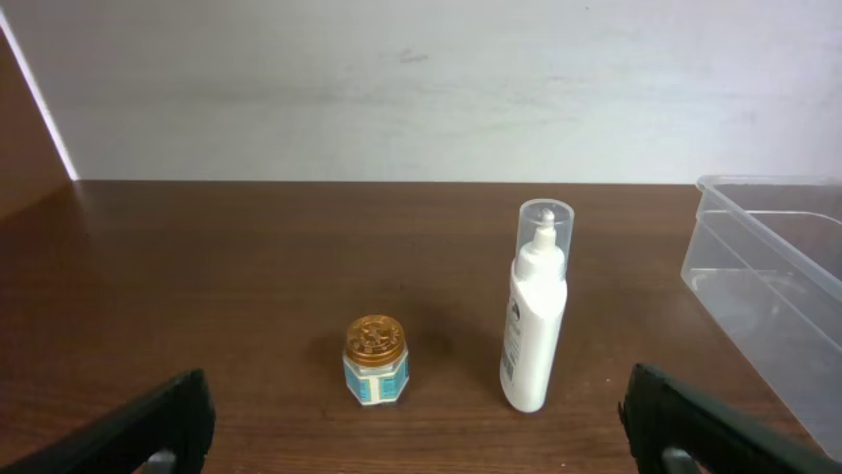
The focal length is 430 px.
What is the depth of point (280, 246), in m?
0.480
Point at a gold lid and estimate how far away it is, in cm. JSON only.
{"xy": [375, 344], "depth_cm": 27.3}
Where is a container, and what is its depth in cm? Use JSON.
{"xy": [761, 271], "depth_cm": 31.2}
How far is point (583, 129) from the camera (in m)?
0.586
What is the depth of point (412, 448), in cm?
26.5
